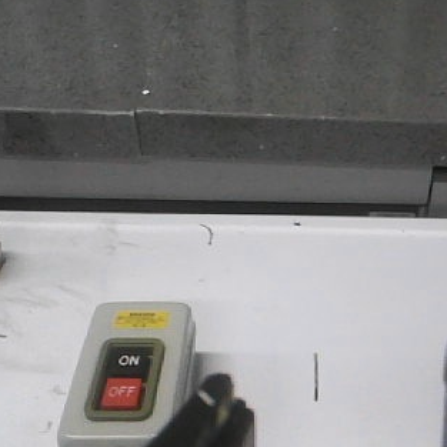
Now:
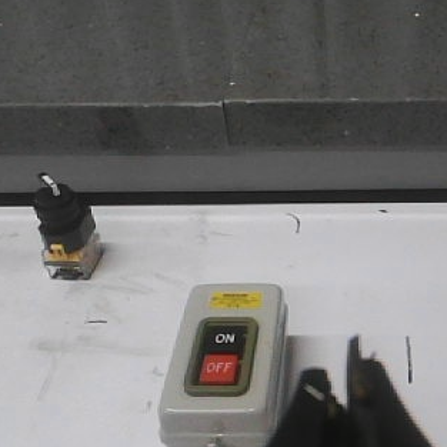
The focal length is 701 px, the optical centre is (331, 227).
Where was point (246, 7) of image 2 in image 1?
[163, 10]
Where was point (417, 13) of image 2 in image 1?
[336, 27]
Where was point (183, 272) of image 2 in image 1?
[90, 284]
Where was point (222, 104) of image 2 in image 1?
[133, 114]
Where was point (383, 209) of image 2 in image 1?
[297, 222]
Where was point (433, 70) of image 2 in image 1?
[349, 88]
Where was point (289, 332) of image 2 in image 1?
[197, 351]
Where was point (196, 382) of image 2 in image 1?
[97, 406]
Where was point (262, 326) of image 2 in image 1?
[168, 347]
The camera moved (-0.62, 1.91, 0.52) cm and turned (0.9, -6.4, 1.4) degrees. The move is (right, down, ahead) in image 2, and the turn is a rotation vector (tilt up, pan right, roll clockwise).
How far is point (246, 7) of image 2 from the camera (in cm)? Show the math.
Same point in image 1: (163, 10)
Lens distortion: small
Corrected for the turn = (163, 10) rotated by (-0.9, 6.4, -1.4) degrees = (240, 29)
Disparity in y = 29 - 7 = 22 px
Pixels from centre = 29 - 227 = -198 px
Depth = (focal length * move down - pixels from centre * move ahead) / disparity = (701 * 1.91 - (-198) * 0.52) / 22 = (1338.91 - (-102.96)) / 22 = 1441.87 / 22 = 65.5 cm
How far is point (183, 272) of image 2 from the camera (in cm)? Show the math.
Same point in image 1: (90, 284)
Lens distortion: small
Corrected for the turn = (90, 284) rotated by (-0.9, 6.4, -1.4) degrees = (176, 298)
Disparity in y = 298 - 272 = 26 px
Pixels from centre = 298 - 227 = 71 px
Depth = (focal length * move down - pixels from centre * move ahead) / disparity = (701 * 1.91 - 71 * 0.52) / 26 = (1338.91 - 36.92) / 26 = 1301.99 / 26 = 50.1 cm
